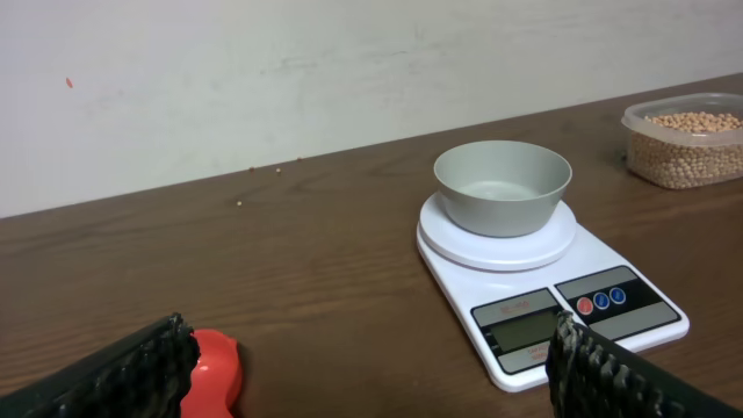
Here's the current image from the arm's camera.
For the arm to point straight at the red scoop located at (215, 370), its up/down shift in the gripper's own frame is 13.8 centimeters down.
The remaining forward travel before the fingers are even with the bowl located at (502, 185) is 29.2 centimeters.
Distance from the fingertips to the scale located at (545, 289): 24.3 centimeters.
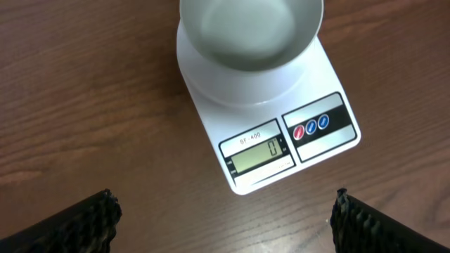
The remaining forward travel before the fingers are even with the scale located at (282, 140) is 14.1 centimeters.
